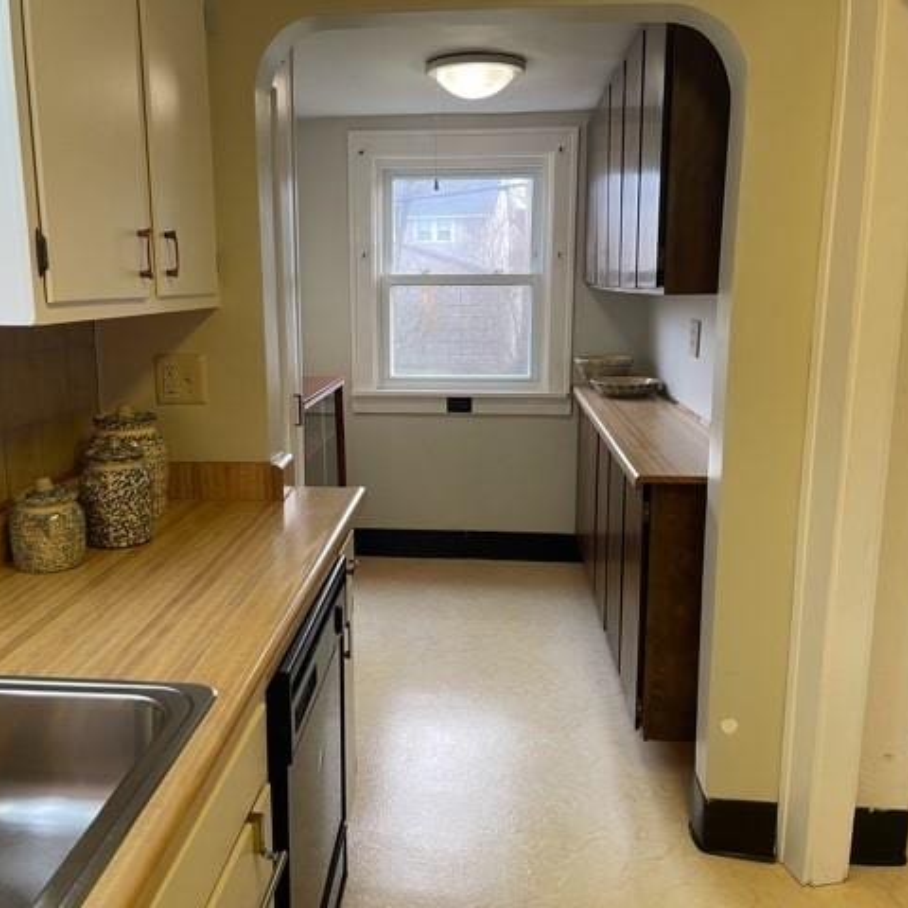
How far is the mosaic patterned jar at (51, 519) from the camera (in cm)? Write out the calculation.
Edges: (45, 477), (45, 574)
Physical span ~ 17.3 cm
Apparent span = 574 - 477 = 97 px
Focal length ~ 850 px
Depth = focal length * physical span / apparent span = 850 * 17.3 / 97 = 151.6 cm
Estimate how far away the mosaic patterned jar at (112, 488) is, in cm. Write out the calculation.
Edges: (115, 445), (115, 549)
Physical span ~ 20.2 cm
Apparent span = 549 - 445 = 104 px
Depth = focal length * physical span / apparent span = 850 * 20.2 / 104 = 165.1 cm
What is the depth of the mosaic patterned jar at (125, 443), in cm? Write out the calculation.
Edges: (155, 414), (155, 512)
Physical span ~ 20.6 cm
Apparent span = 512 - 414 = 98 px
Depth = focal length * physical span / apparent span = 850 * 20.6 / 98 = 178.7 cm
